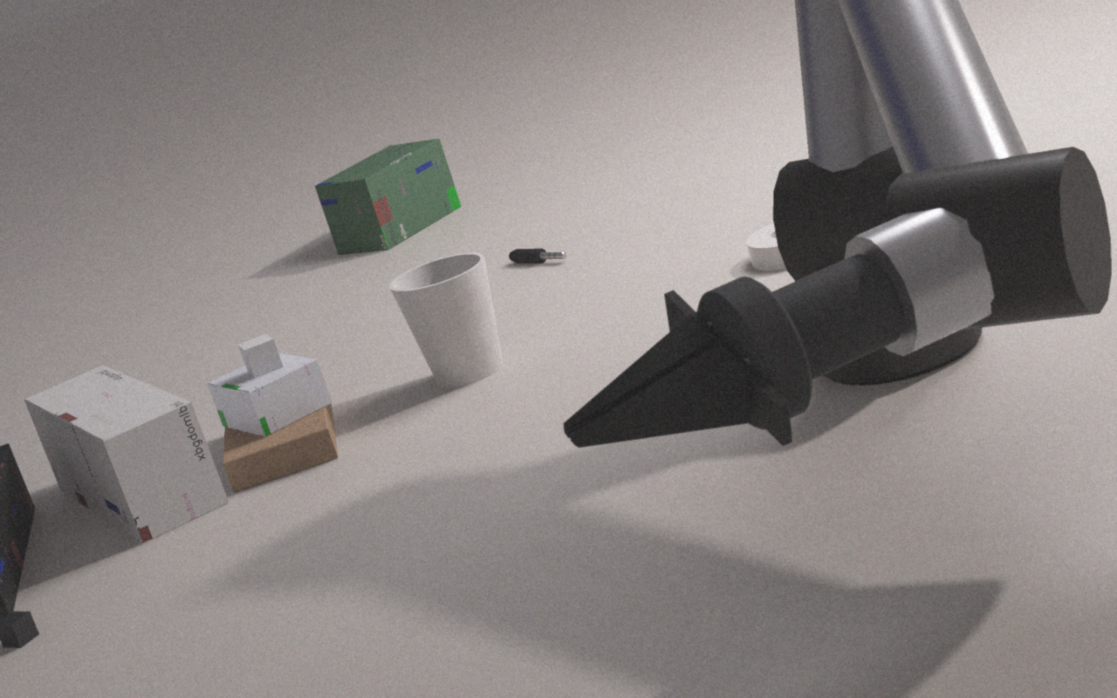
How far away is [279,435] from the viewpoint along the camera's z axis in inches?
58.14

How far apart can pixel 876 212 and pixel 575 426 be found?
0.368m

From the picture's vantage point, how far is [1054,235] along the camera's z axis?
3.181 feet

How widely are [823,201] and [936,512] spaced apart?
10.19 inches

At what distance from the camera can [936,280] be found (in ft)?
3.217

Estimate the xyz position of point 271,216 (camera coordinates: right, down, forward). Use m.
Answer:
(-0.326, -0.150, 2.352)

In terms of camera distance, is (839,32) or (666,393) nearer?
(666,393)

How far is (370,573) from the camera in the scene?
4.085 feet

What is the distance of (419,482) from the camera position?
53.94 inches

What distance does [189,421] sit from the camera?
1.425 meters

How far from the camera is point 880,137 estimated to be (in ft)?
4.190

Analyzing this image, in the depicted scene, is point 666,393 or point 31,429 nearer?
point 666,393

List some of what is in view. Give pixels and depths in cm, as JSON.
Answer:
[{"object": "box", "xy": [388, 197], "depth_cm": 202.8}, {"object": "cup", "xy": [451, 318], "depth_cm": 151.8}]

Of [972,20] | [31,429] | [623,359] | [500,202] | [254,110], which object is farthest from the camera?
[254,110]

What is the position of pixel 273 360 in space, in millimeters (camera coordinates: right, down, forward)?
(-207, 9, 1503)

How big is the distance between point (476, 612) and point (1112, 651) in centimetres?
37.6

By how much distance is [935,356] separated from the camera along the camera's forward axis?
4.191ft

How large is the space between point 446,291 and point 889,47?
19.21 inches
